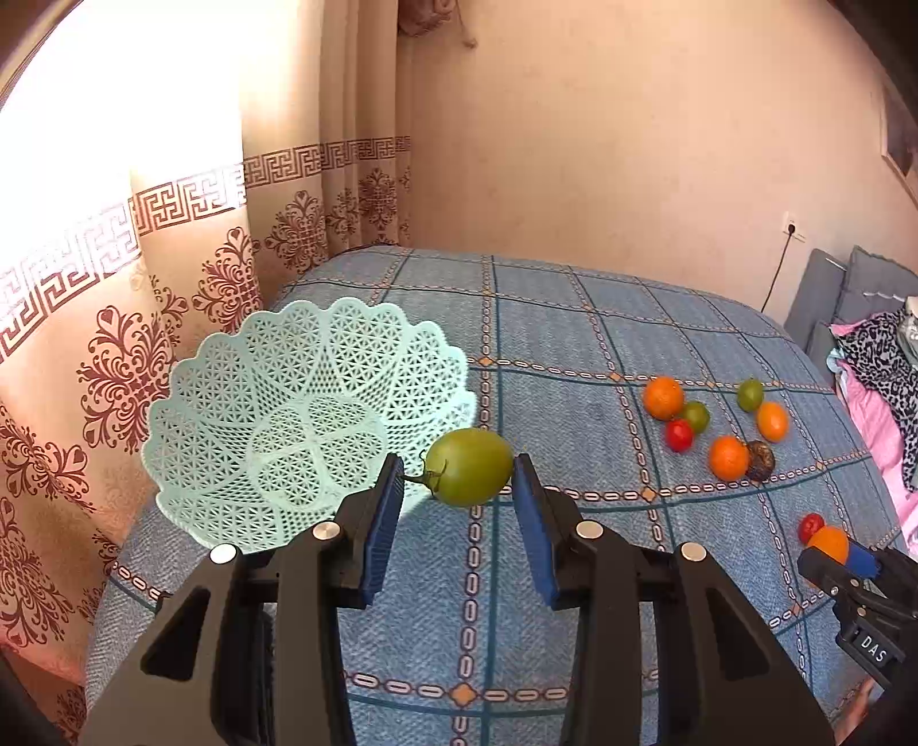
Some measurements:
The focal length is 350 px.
> To drag a cursor across this photo from the green tomato at column 466, row 467 to the orange fruit at column 664, row 397, which way would you move the mouse, left or right?
A: left B: right
B
> Which side of the photo is the light blue lattice basket at column 285, row 415 not on, right or left?
A: right B: left
A
> For the orange fruit at column 664, row 397 to be kept by the crop, which half of the frame should be trimmed off, right or left?
A: left B: right
A
> If a cord tied at the lens exactly reached the orange fruit at column 664, row 397, would it be too short for the green tomato at column 466, row 467?
A: yes B: no
B
